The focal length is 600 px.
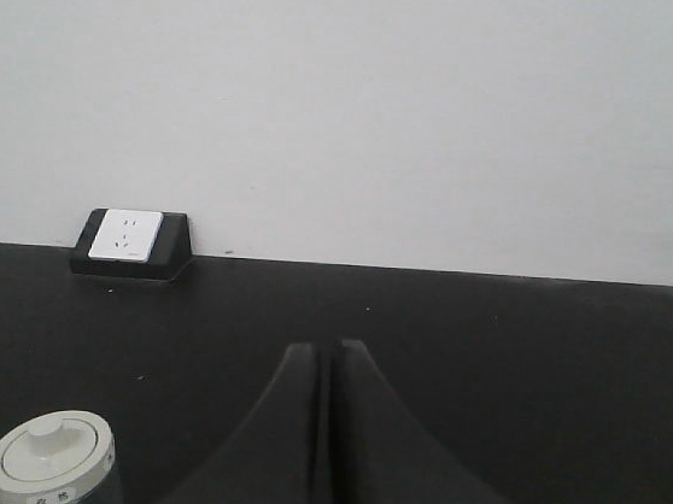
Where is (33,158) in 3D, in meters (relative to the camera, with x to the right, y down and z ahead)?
(-0.450, -0.139, 0.882)

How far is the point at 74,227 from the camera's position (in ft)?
3.04

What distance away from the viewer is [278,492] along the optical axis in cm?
7.1

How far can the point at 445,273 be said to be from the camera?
0.87 metres

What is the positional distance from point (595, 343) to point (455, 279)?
206mm

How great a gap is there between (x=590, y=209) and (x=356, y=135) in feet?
1.08

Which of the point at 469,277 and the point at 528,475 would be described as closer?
the point at 528,475

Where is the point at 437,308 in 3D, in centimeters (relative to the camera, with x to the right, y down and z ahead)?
(12.9, 7.2, 77.1)

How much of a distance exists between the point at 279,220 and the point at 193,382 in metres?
0.32

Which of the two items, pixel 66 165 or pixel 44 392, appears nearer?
pixel 44 392

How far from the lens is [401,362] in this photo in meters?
0.66

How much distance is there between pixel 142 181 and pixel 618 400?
674 millimetres

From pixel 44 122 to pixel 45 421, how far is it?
57.7 cm

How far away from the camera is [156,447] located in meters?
0.54

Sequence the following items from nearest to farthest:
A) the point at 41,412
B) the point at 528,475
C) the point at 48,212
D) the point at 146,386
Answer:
the point at 528,475
the point at 41,412
the point at 146,386
the point at 48,212

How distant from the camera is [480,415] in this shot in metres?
0.58

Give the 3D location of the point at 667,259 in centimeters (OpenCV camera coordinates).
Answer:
(45.1, 1.0, 83.4)

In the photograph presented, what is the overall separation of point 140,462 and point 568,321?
20.39 inches

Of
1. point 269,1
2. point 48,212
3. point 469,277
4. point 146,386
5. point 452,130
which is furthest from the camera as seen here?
point 48,212

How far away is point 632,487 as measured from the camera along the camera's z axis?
1.651 feet

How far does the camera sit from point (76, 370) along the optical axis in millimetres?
641

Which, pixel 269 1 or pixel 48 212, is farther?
pixel 48 212

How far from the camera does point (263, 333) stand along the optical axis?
0.71 meters
